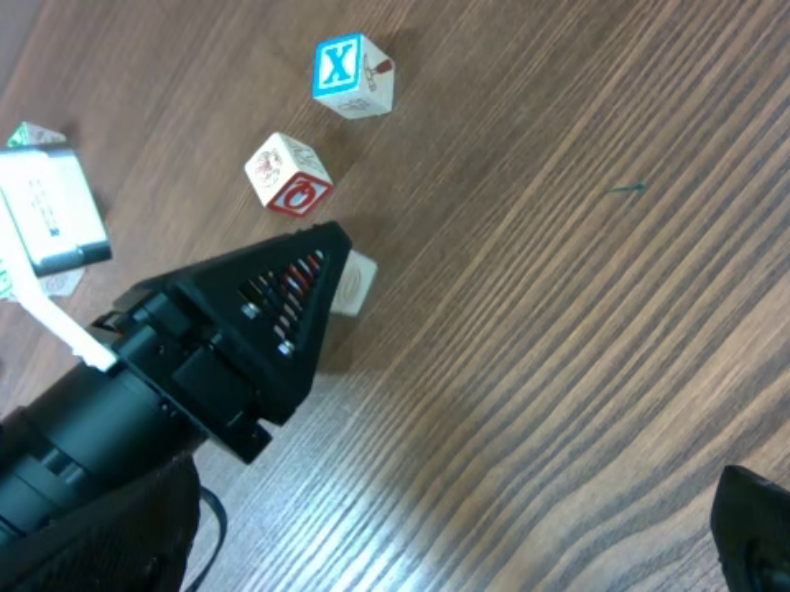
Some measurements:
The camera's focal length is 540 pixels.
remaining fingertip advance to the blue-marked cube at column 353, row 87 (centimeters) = 20.7
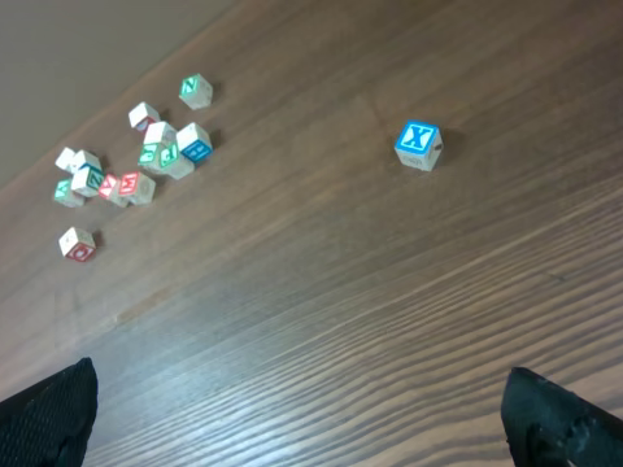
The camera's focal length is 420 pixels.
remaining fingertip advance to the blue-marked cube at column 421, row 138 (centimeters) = 29.5
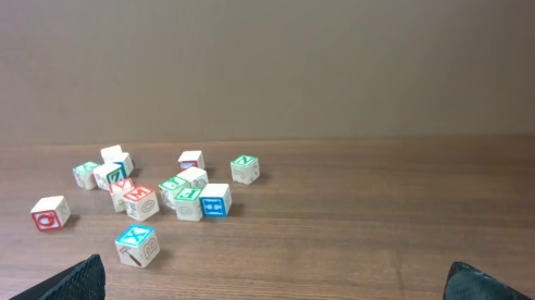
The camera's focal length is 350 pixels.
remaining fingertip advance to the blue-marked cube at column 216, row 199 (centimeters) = 29.1
